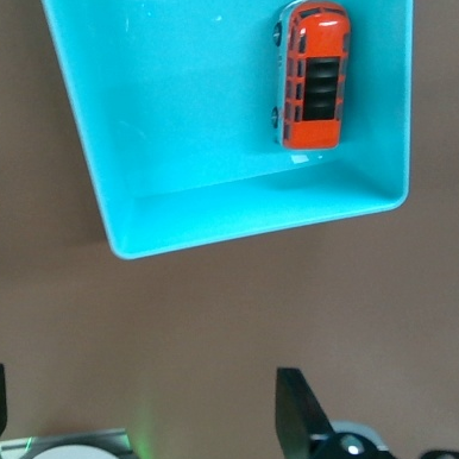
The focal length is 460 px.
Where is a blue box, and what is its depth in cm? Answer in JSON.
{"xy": [173, 77], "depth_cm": 42.1}
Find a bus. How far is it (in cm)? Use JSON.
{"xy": [313, 75], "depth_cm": 37.3}
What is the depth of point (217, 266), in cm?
50.2
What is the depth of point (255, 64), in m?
0.421
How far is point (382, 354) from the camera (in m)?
0.566
